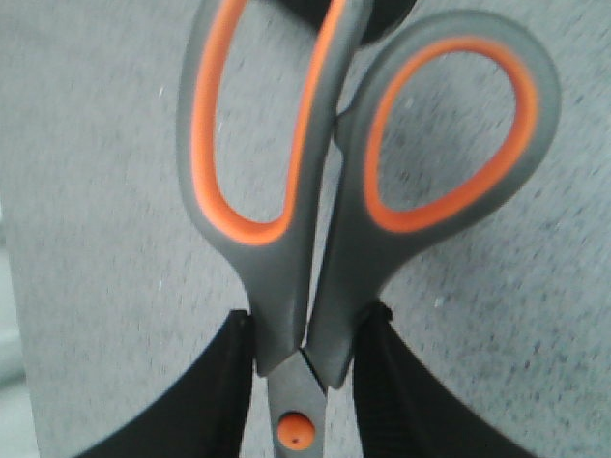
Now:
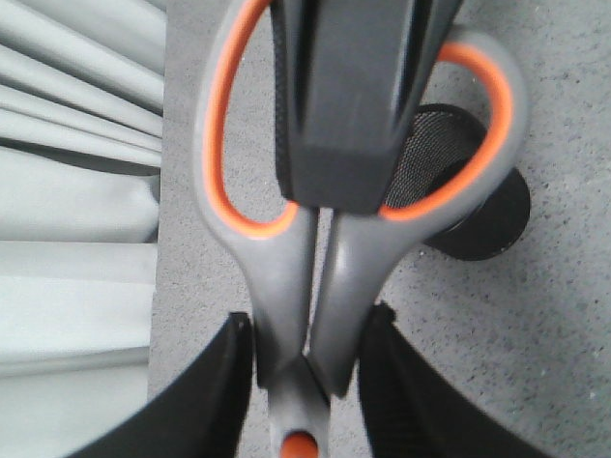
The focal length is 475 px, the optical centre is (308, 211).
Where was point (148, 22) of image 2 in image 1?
out of view
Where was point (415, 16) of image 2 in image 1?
moved
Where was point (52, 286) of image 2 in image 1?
out of view
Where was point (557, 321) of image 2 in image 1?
[453, 105]
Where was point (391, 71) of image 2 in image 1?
moved
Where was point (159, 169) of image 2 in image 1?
out of view
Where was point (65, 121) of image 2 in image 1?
out of view
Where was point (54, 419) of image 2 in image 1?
on the gripper
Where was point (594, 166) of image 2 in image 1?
out of view
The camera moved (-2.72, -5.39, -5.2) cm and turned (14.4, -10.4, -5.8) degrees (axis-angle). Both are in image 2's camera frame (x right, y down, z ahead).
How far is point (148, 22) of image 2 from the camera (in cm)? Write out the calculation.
Match in image 1: out of view, so can't triangulate
Estimated depth ≈ 71.5 cm
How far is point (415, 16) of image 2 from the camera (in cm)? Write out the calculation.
Match in image 1: it moved, so can't triangulate
Estimated depth ≈ 9.4 cm
